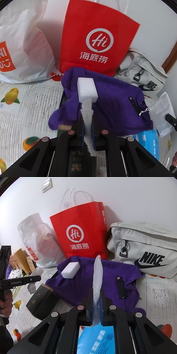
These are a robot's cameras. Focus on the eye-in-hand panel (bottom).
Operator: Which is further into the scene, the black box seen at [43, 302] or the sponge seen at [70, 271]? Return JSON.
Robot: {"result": "sponge"}
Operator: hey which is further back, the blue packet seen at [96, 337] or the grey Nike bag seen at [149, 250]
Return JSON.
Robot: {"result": "grey Nike bag"}
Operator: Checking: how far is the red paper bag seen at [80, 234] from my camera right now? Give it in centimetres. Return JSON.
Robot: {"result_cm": 32.5}
